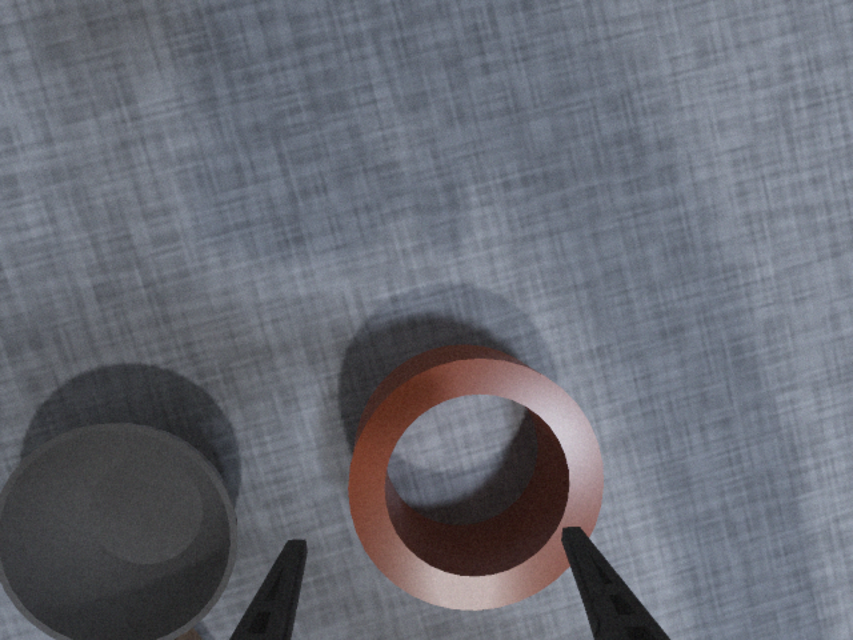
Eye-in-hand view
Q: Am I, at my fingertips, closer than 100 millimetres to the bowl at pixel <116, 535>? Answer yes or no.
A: No.
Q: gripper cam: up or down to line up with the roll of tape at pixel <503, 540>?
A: Down.
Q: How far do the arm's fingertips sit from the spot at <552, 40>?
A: 229 millimetres.
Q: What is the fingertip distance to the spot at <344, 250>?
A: 153 millimetres.
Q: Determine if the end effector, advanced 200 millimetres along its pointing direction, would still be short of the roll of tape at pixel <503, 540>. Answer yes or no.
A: No.
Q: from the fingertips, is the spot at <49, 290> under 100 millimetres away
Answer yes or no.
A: No.
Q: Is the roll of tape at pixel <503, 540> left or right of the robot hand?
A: Right.
